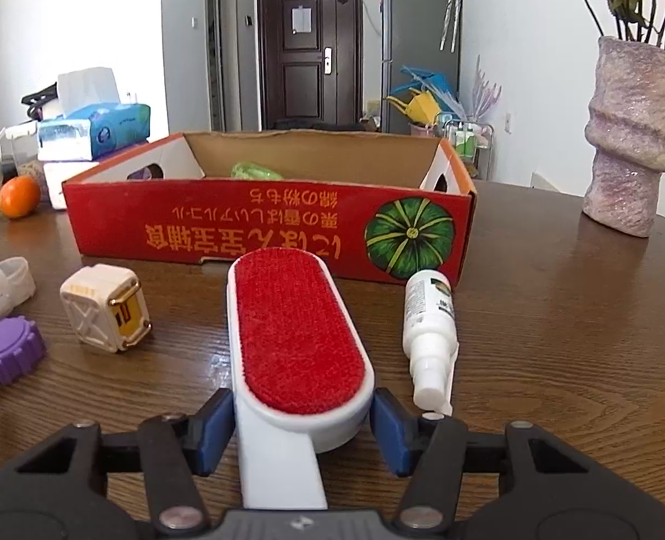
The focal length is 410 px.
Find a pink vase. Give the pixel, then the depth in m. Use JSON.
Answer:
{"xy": [632, 141], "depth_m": 0.367}

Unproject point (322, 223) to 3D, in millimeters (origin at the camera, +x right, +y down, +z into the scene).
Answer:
(-6, -31, 272)

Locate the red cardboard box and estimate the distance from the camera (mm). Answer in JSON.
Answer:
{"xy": [269, 229], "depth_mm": 281}

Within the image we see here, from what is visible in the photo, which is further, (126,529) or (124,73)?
(124,73)

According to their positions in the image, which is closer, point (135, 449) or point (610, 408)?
point (135, 449)

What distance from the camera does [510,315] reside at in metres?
0.256

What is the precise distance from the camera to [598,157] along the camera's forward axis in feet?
1.435

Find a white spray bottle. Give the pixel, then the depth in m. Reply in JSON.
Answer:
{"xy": [431, 328], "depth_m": 0.198}

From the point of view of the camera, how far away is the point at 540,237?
0.381 meters

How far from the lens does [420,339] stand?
7.68 inches

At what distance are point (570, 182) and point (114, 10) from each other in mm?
2897

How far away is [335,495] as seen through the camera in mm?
142

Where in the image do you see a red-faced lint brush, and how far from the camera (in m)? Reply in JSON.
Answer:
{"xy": [297, 333], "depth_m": 0.151}

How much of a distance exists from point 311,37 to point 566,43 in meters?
3.768

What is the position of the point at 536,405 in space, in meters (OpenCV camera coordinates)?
(0.107, 0.068, 0.184)

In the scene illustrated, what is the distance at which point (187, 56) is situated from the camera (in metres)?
2.694

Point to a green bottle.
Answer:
[256, 173]

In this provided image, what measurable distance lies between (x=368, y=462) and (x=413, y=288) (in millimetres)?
108

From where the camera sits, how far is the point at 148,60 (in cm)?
231.7

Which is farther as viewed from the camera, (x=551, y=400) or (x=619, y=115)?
(x=619, y=115)

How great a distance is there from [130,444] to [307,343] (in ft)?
0.250

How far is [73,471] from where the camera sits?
5.9 centimetres
